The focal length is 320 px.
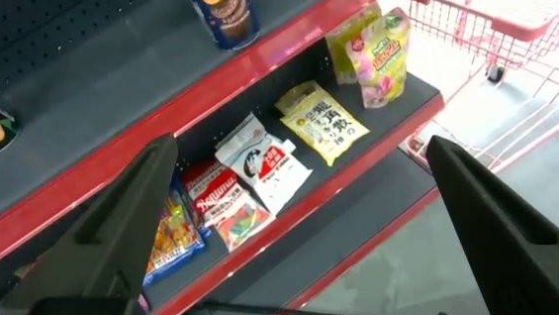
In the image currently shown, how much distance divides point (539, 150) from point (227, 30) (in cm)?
126.0

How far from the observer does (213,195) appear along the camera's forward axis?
0.765m

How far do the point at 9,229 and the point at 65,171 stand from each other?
9.1cm

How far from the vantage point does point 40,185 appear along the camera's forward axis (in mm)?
382

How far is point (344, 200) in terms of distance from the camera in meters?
1.125

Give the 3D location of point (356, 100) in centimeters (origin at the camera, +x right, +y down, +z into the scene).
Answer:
(20.0, -14.6, 85.4)

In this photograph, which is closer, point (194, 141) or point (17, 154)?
point (17, 154)

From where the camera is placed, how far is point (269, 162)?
776mm

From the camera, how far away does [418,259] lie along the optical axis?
1.083 metres

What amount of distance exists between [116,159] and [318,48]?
645 millimetres

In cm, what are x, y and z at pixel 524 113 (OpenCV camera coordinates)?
(90.7, -16.3, 121.5)

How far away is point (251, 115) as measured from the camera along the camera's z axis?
2.907ft

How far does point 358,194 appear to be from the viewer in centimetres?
112.5

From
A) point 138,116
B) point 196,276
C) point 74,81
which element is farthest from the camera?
point 196,276

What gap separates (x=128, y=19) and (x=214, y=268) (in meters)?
0.520

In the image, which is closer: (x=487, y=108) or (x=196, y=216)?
(x=196, y=216)

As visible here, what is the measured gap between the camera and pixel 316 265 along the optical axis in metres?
1.039

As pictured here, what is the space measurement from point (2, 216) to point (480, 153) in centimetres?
131.5

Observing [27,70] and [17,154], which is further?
[27,70]

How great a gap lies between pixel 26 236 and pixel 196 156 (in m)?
0.508

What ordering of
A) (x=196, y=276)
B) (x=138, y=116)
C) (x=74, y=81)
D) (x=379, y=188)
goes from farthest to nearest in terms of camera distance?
1. (x=379, y=188)
2. (x=196, y=276)
3. (x=74, y=81)
4. (x=138, y=116)

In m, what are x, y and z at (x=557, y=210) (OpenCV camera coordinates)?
(0.894, 0.170, 1.056)

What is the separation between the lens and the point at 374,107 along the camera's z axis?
0.830m
